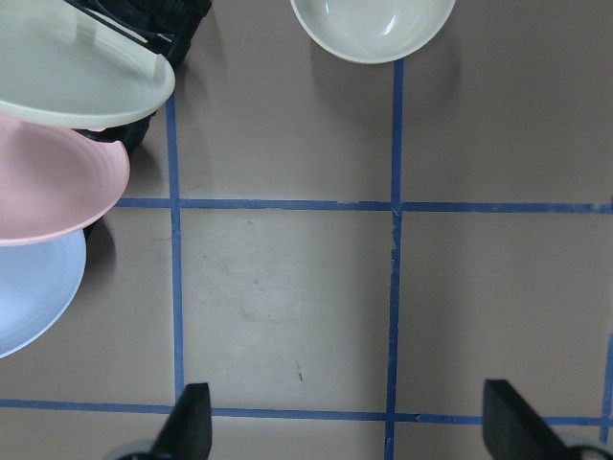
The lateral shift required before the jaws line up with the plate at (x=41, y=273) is 11.4in left.
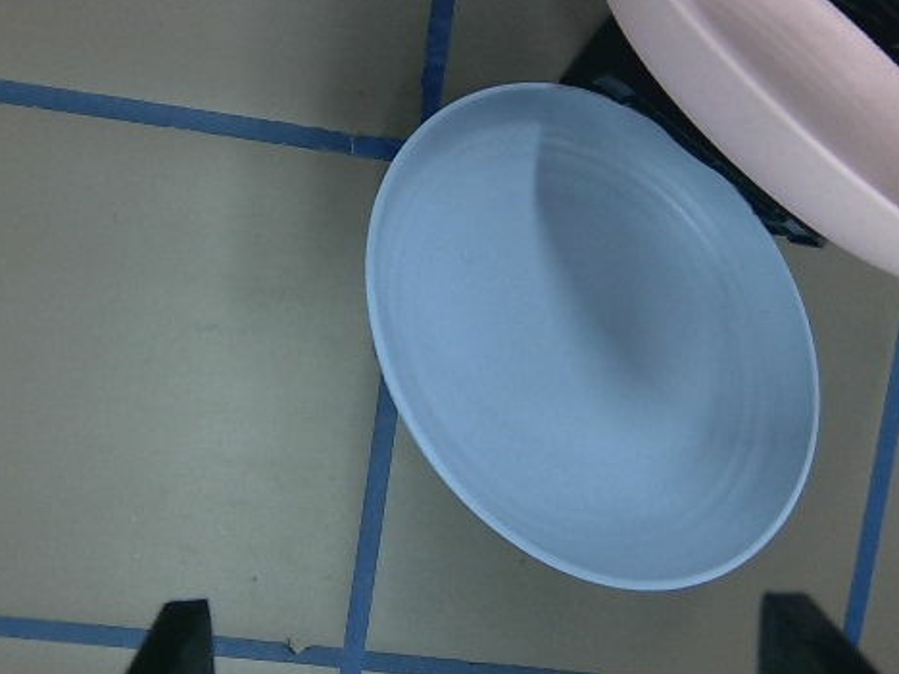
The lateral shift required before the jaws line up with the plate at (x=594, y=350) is 2.5in right.
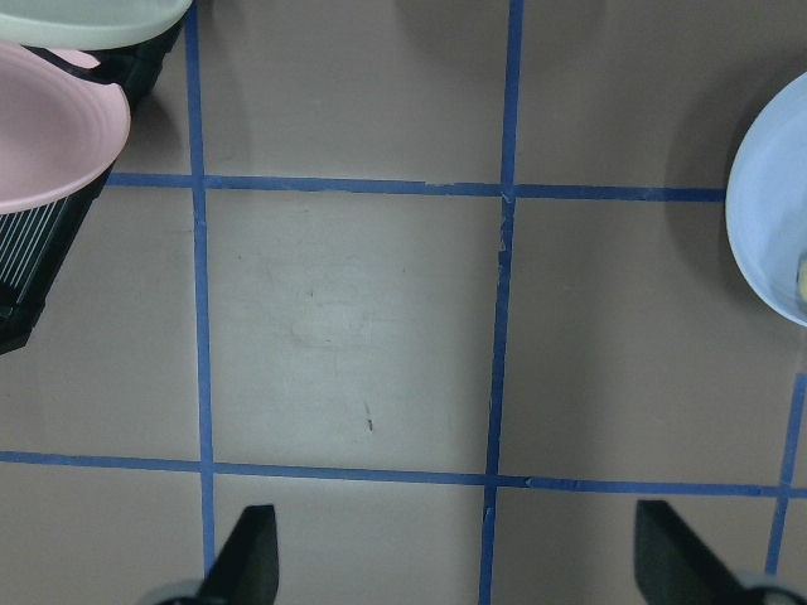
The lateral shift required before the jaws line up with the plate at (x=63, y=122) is 10.1in left.
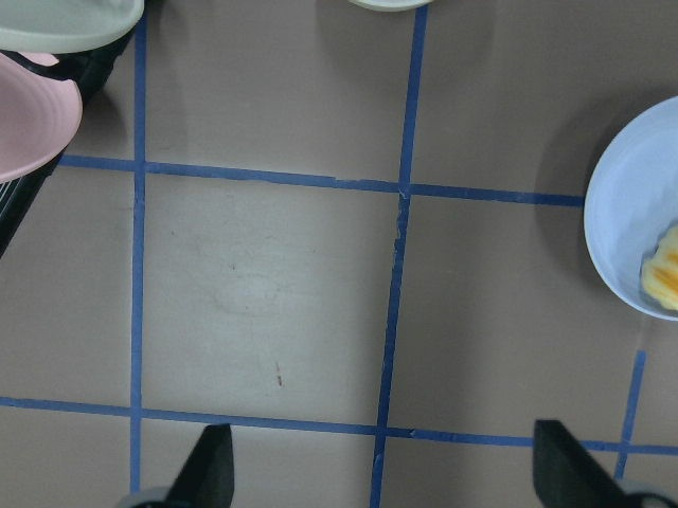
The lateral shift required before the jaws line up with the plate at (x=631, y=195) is 9.8in right.
